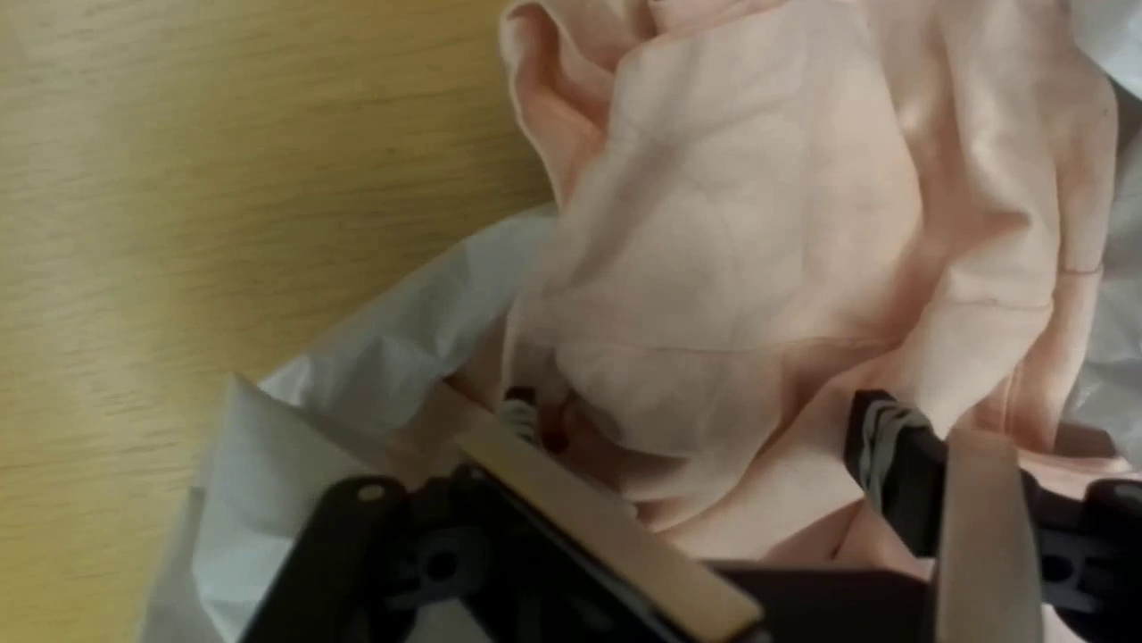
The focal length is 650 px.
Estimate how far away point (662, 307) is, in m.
0.158
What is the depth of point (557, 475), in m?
0.107
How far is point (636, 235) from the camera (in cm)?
15.3
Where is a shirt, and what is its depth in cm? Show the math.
Location: (758, 196)
Edge pixels: (528, 282), (1099, 283)
Apparent size = √((1099 - 528)² + (283 - 282)²) = 571 px
True size ≈ 13.3 cm
Distance from the camera = focal length · true size / apparent size = 650 · 13.3 / 571 = 15.1 cm
